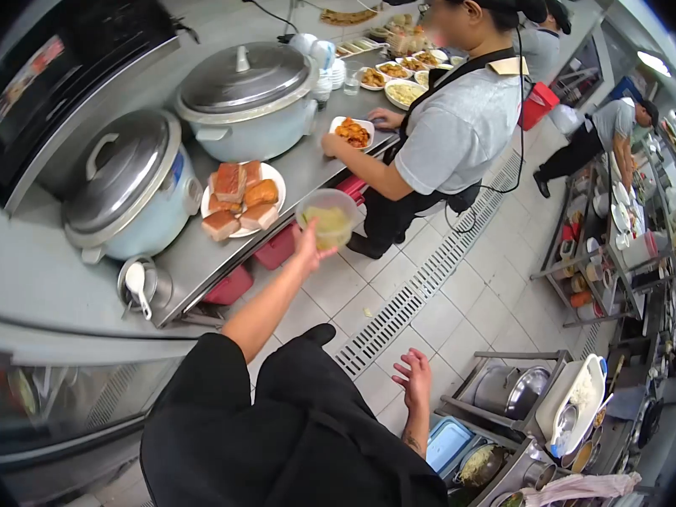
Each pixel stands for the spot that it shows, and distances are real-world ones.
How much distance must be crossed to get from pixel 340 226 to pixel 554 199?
94.06 inches

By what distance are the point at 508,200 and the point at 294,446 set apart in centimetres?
229.7

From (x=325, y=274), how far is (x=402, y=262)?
480 mm

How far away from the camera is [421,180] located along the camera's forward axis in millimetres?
518

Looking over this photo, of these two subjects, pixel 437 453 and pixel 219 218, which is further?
pixel 437 453

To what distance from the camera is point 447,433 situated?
2.998 feet

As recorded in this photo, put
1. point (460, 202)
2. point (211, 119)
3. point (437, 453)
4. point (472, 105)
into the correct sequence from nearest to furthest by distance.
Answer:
1. point (472, 105)
2. point (211, 119)
3. point (460, 202)
4. point (437, 453)

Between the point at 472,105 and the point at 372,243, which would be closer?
the point at 472,105

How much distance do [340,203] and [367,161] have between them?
128mm

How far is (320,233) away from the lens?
64.8 cm

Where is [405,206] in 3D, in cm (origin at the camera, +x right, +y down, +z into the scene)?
(21.5, -14.9, 80.9)

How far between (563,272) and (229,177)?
1.947 metres

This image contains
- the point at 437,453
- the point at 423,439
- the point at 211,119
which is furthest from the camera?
the point at 437,453

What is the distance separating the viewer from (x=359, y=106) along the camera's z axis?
104.4 cm

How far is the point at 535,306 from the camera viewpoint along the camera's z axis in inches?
61.51

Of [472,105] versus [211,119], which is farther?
[211,119]

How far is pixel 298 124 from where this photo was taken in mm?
730

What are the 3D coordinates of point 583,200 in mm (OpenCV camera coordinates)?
(2098, -470, 1448)

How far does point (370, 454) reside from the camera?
21.0 centimetres

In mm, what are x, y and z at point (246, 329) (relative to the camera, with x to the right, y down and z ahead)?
(-150, 124, 398)

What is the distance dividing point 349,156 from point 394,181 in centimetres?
16.2

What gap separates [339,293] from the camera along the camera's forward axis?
1.505 m

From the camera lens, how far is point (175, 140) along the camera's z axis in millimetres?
515
